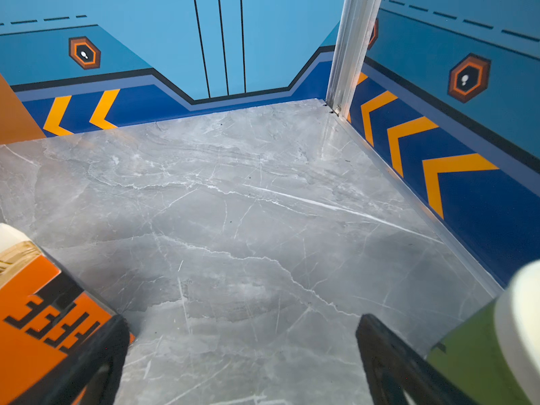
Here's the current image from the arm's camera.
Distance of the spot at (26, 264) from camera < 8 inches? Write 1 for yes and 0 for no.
1
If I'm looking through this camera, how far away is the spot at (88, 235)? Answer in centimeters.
The spot at (88, 235) sits about 24.7 centimeters away.
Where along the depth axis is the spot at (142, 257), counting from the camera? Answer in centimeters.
About 23.4 centimeters from the camera.
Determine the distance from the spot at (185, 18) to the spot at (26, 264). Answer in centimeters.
Roughly 38.9 centimeters in a straight line.
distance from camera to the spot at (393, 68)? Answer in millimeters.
About 375 millimeters.
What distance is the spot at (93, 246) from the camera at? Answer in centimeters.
The camera is 23.8 centimeters from the spot at (93, 246).
